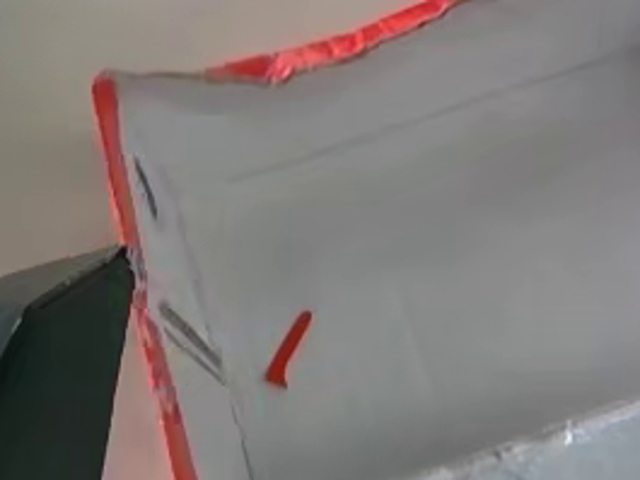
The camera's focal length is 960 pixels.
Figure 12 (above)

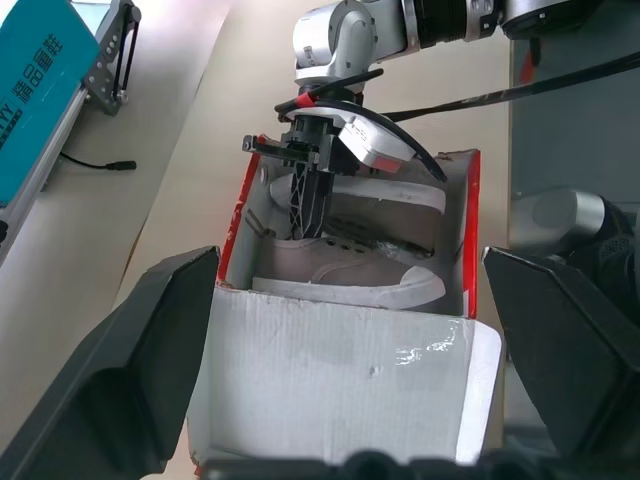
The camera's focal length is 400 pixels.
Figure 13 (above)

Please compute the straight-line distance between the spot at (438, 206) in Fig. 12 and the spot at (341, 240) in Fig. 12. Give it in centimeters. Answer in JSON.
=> {"value_cm": 3.3}
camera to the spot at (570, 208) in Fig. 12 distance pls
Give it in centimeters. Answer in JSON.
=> {"value_cm": 30.3}
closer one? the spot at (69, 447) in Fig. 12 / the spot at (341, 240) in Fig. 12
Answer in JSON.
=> {"value": "spot at (69, 447) in Fig. 12"}
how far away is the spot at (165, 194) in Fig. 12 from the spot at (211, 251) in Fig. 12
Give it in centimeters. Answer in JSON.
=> {"value_cm": 2.3}
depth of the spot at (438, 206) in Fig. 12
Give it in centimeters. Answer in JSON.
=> {"value_cm": 30.7}
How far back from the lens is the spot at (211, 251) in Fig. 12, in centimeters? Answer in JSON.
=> {"value_cm": 30.8}
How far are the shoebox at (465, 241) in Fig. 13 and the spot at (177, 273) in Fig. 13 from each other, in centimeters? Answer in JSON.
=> {"value_cm": 23.5}
